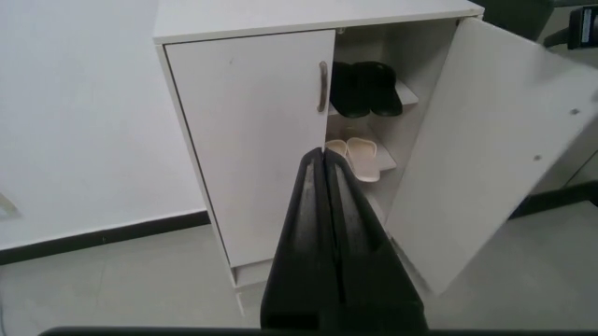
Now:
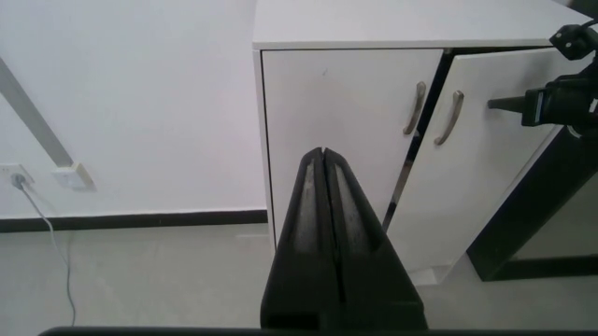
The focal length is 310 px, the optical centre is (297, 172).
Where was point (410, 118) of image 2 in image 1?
[320, 95]
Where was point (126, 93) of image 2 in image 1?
[40, 108]
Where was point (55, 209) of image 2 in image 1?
out of view
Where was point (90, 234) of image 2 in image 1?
[23, 266]
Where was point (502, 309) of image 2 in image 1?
hidden
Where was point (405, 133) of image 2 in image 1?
[319, 111]
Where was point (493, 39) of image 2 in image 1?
[376, 18]
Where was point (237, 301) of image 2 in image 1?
[196, 304]
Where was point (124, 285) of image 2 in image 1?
[71, 311]
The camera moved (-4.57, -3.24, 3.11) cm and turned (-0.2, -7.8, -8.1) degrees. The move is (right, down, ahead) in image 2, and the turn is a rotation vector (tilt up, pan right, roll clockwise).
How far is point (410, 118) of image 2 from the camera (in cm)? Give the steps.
Match in image 1: (320, 95)
Lens distortion: small
With the camera's turn undone = (320, 95) rotated by (0.2, 7.8, 8.1) degrees = (374, 99)
Disparity in x = 374 - 410 = -36 px
Pixels from centre = 374 - 297 = 77 px
Depth = (focal length * move right - pixels from centre * move ahead) / disparity = (310 * (-4.57) - 77 * 3.11) / (-36) = (-1416.7 - 239.47) / (-36) = -1656.17 / (-36) = 46.0 cm
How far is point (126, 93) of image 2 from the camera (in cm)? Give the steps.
Match in image 1: (40, 108)
Lens distortion: small
With the camera's turn undone = (40, 108) rotated by (0.2, 7.8, 8.1) degrees = (114, 83)
Disparity in x = 114 - 126 = -12 px
Pixels from centre = 114 - 297 = -183 px
Depth = (focal length * move right - pixels from centre * move ahead) / disparity = (310 * (-4.57) - (-183) * 3.11) / (-12) = (-1416.7 - (-569.13)) / (-12) = -847.57 / (-12) = 70.6 cm
